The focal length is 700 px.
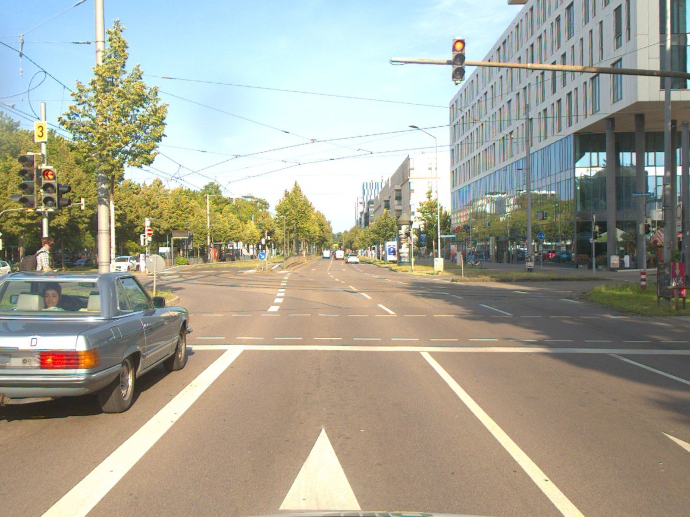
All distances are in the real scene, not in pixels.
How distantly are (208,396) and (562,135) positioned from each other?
5787 centimetres

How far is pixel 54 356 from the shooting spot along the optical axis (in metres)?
5.72

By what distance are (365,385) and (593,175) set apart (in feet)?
177

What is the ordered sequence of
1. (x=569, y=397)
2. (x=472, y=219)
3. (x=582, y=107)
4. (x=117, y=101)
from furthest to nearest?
(x=472, y=219) → (x=582, y=107) → (x=117, y=101) → (x=569, y=397)

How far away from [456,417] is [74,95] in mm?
14681

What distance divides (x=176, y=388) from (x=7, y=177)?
63.6 metres

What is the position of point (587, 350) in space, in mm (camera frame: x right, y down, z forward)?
(3958, 1441, 11412)

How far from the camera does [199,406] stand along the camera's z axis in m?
7.01

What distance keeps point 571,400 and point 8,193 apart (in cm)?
6655

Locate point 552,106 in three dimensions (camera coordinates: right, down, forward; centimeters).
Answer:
(1882, -1321, 6329)

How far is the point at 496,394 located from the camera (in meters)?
7.67

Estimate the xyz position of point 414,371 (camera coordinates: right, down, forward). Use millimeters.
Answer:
(930, 1437, 9314)

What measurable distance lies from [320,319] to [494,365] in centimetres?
694

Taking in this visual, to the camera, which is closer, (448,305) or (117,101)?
(117,101)

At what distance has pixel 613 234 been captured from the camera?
168ft

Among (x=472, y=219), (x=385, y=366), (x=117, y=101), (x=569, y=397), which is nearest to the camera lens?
(x=569, y=397)

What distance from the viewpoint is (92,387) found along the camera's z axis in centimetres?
570

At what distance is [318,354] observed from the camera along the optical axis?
10669mm

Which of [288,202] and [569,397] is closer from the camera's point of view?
[569,397]

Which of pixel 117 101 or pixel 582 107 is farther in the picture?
pixel 582 107

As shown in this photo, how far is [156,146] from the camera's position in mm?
18418

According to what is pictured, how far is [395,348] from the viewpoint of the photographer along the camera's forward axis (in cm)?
1138

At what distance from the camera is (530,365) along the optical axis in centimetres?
983
